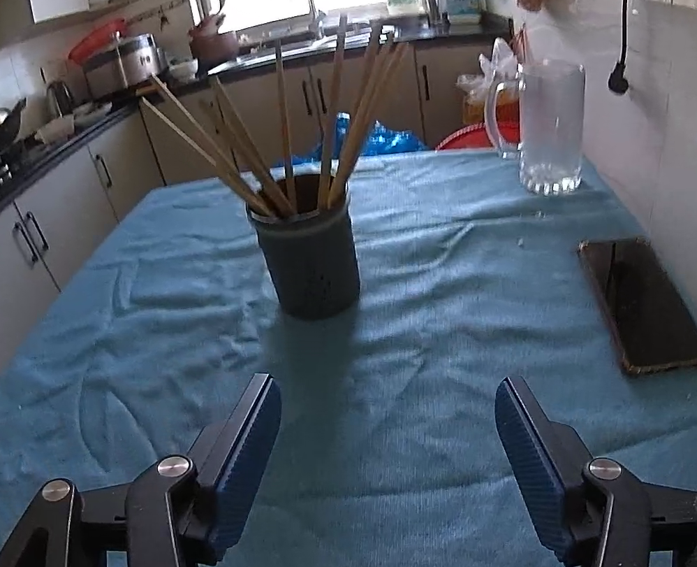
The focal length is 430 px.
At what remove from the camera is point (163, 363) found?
0.350 m

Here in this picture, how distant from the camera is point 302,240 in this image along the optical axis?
314mm

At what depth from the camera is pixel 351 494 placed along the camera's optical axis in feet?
0.771

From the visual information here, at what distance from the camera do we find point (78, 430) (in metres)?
0.299

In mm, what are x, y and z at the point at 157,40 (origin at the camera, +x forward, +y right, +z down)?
(1758, -993, -1203)

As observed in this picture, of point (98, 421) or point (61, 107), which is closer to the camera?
point (98, 421)

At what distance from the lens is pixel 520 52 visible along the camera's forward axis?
1.105 m

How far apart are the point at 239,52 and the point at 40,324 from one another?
174.5 cm

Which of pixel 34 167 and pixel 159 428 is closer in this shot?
pixel 159 428

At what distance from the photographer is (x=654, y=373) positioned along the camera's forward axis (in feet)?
0.809

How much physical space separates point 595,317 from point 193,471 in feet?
1.063

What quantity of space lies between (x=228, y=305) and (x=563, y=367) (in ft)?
0.972

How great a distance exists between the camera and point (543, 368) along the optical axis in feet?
0.915

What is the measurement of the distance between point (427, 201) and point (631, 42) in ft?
1.469

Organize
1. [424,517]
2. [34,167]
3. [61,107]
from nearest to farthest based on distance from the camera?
[424,517]
[34,167]
[61,107]

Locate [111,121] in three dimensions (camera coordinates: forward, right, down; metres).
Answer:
(1.317, -0.880, -0.574)

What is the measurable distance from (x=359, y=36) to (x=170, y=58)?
1.015 metres

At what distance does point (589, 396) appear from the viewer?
0.251m

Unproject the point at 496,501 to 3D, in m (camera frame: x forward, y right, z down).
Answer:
(0.212, 0.082, 0.125)

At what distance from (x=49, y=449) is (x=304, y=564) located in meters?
0.246

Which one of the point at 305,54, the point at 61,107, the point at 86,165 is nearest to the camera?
the point at 86,165

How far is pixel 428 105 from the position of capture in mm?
1392

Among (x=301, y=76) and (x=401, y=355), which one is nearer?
(x=401, y=355)
